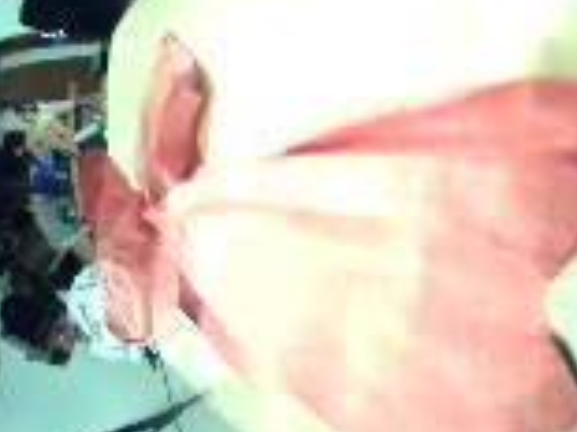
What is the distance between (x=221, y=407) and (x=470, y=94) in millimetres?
593

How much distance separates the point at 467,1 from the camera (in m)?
0.09

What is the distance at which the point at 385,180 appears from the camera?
8.5cm

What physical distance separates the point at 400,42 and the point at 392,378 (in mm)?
166

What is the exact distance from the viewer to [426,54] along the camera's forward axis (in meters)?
0.10

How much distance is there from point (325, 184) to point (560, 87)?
0.285ft

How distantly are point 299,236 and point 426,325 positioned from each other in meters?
0.09

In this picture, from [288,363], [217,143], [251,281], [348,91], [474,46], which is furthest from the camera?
[217,143]

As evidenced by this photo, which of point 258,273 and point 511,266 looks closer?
point 511,266

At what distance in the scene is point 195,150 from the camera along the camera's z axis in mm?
271

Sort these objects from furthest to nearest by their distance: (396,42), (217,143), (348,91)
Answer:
1. (217,143)
2. (348,91)
3. (396,42)

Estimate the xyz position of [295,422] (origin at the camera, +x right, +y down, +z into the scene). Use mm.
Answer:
(-8, 225, 270)

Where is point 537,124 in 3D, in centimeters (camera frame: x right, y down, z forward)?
(7.7, -3.3, 6.5)

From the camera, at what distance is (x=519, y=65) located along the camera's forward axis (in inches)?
2.97

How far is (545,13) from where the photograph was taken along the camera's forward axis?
0.205 ft

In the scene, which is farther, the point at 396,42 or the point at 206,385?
the point at 206,385

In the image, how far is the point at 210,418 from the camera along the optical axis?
1.78 meters

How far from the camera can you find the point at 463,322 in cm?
10.2

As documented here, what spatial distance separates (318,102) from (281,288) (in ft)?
0.37

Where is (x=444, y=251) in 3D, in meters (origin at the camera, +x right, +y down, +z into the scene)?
(0.068, 0.016, 0.111)

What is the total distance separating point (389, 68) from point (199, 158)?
0.20 metres

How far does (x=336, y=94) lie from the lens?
0.471 feet
